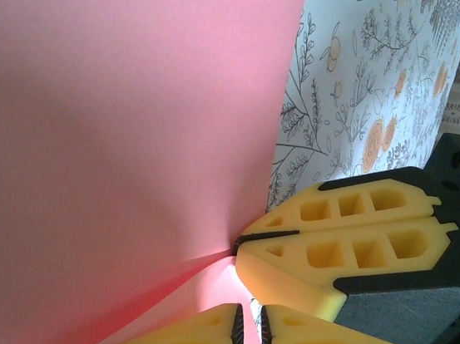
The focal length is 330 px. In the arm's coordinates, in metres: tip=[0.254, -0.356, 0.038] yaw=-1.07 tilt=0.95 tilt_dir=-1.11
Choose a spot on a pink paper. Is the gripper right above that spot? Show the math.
Pink paper: pixel (128, 114)
Going straight down, the gripper lands at: (196, 287)
Error right in the picture ≈ -0.013 m
Error up in the picture ≈ 0.059 m
Picture right, in the arm's axes = (cos(yaw), sin(yaw)) = (cos(-1.07), sin(-1.07)) = (0.480, -0.877)
Picture up, in the arm's axes = (-sin(yaw), cos(yaw)) = (0.877, 0.480)
Move = error right · picture right + error up · picture up = -0.013 · (0.480, -0.877) + 0.059 · (0.877, 0.480) = (0.046, 0.040) m
Target = tip + move = (0.254, -0.356) + (0.046, 0.040) = (0.300, -0.316) m
Length of the move = √(0.046² + 0.040²) = 0.061 m
Lined up (within 0.02 m)? 0.061 ≥ 0.02, so no
